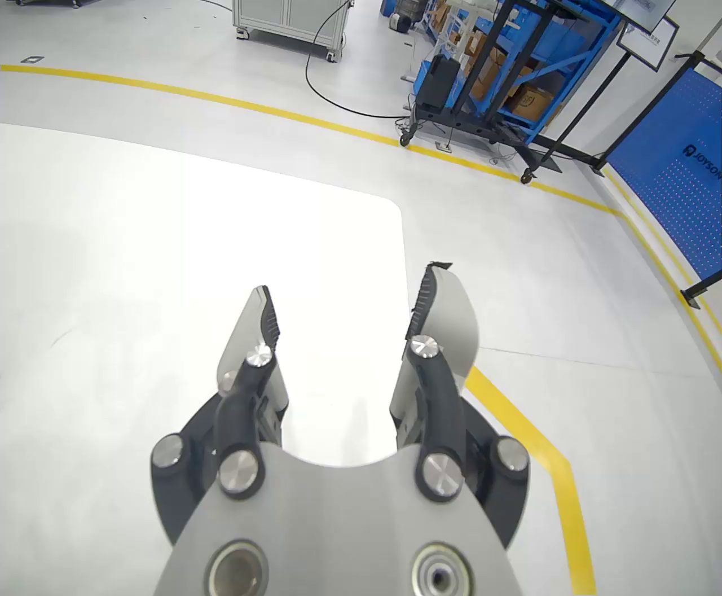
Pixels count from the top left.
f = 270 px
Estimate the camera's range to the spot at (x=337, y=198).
0.418 m

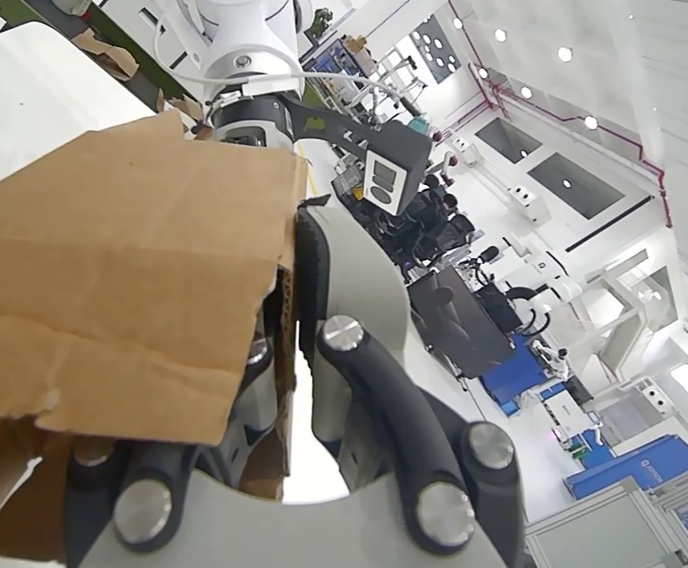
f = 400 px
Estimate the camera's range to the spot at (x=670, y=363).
6.516 m

